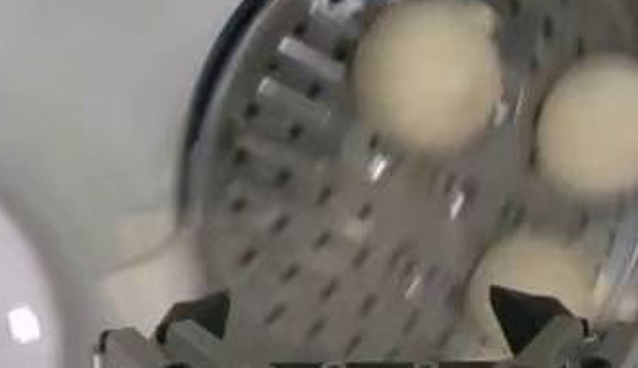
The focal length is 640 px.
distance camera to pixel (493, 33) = 13.6 inches.
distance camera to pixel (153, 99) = 17.5 inches.
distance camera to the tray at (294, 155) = 12.9 inches.
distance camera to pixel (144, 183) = 17.9 inches.
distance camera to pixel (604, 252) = 15.2 inches.
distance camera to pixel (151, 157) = 17.8 inches.
